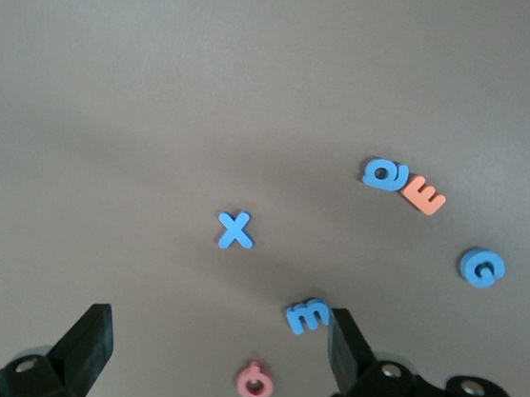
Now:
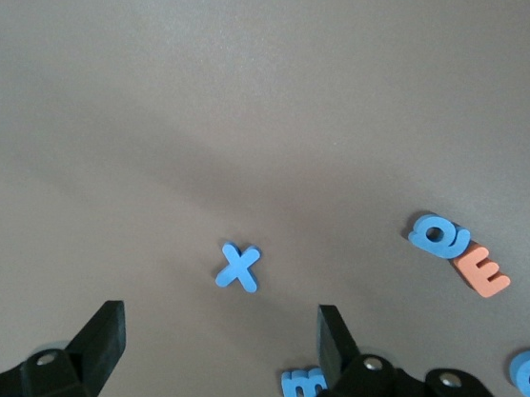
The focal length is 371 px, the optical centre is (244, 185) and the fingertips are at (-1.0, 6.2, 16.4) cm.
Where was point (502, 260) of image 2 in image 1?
[437, 183]
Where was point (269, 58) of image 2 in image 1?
[226, 60]
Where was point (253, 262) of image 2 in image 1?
[245, 224]
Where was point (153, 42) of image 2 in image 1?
[133, 63]
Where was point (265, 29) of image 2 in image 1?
[218, 37]
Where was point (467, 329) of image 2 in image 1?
[422, 244]
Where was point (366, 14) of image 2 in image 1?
[295, 11]
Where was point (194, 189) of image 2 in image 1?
[187, 175]
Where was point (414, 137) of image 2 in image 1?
[351, 101]
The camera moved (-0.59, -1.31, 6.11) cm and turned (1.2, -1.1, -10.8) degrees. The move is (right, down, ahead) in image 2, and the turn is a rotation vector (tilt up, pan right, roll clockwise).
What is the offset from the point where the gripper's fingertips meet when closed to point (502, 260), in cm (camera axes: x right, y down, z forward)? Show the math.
Same point in image 1: (437, 183)
Lens distortion: small
Without the rotation = (437, 183) rotated by (-1.2, 1.1, 10.8) degrees = (443, 228)
Shift in x = 443 - 502 = -59 px
Pixels from centre = 443 - 244 = 199 px
Depth = (focal length × move right - pixels from centre × move ahead) / shift = (371 × (-0.59) - 199 × 6.11) / (-59) = (-218.89 - 1215.89) / (-59) = -1434.78 / (-59) = 24.3 cm
Right of the camera ≈ 17.1 cm
Down from the camera ≈ 5.0 cm
Offset = (right, down, depth) - fingertips = (17.1, 5.0, 24.3) - (-1.0, 6.2, 16.4) = (18.1, -1.2, 7.9) cm
If I closed now, would that point be between the fingertips? no
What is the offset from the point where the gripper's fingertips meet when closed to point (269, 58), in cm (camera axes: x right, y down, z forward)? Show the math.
Same point in image 1: (226, 60)
Lens distortion: small
Without the rotation = (226, 60) rotated by (-1.2, 1.1, 10.8) degrees = (256, 68)
Shift in x = 256 - 269 = -13 px
Pixels from centre = 256 - 244 = 12 px
Depth = (focal length × move right - pixels from centre × move ahead) / shift = (371 × (-0.59) - 12 × 6.11) / (-13) = (-218.89 - 73.32) / (-13) = -292.21 / (-13) = 22.5 cm
Right of the camera = (x - centre x) × depth / focal length = (269 - 244) × 22.5 / 371 = 1.5 cm
Down from the camera = (y - centre y) × depth / focal length = (58 - 185) × 22.5 / 371 = -7.7 cm
Offset = (right, down, depth) - fingertips = (1.5, -7.7, 22.5) - (-1.0, 6.2, 16.4) = (2.5, -13.9, 6.1) cm
If I closed now, would that point be between the fingertips? no
